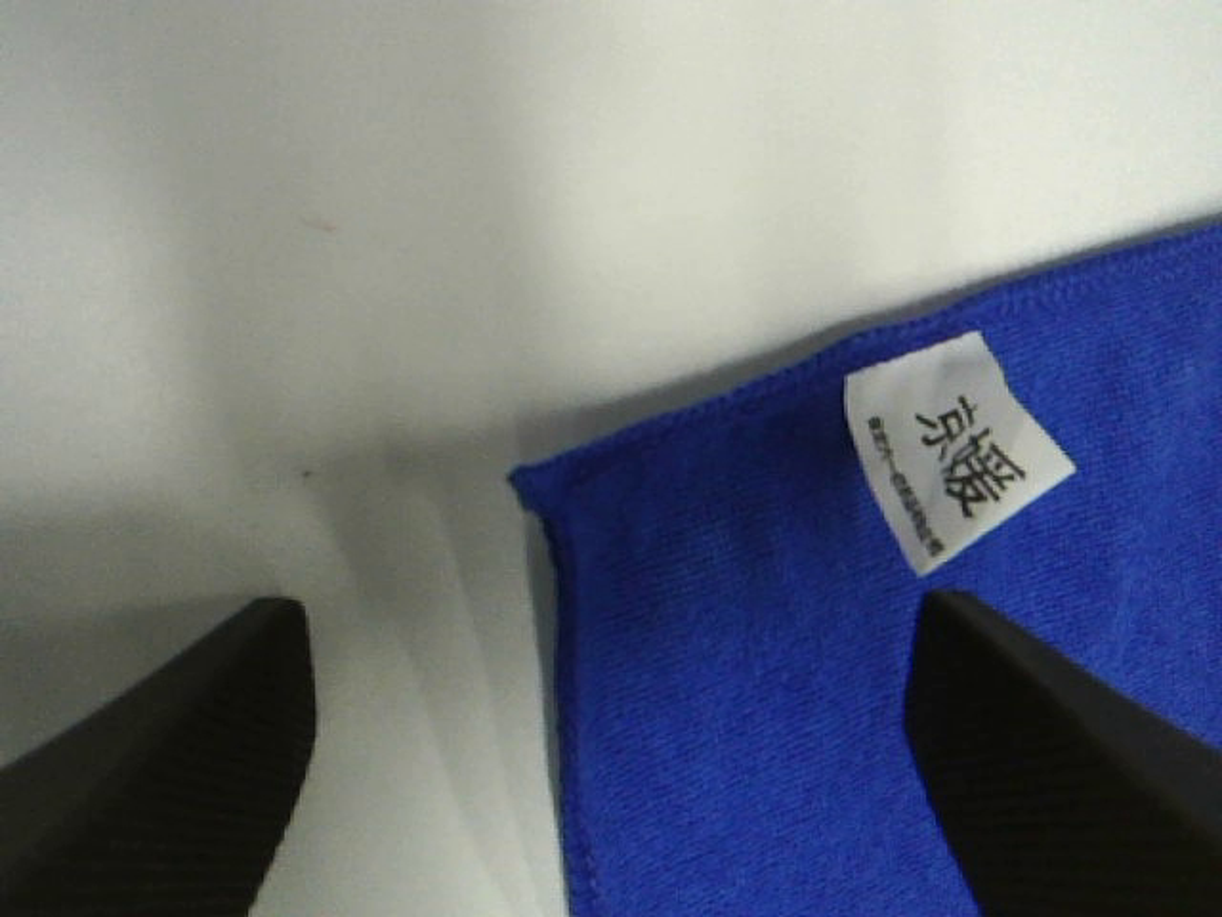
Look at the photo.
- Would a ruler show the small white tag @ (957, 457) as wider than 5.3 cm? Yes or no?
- No
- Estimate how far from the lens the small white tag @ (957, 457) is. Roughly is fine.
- 15 cm
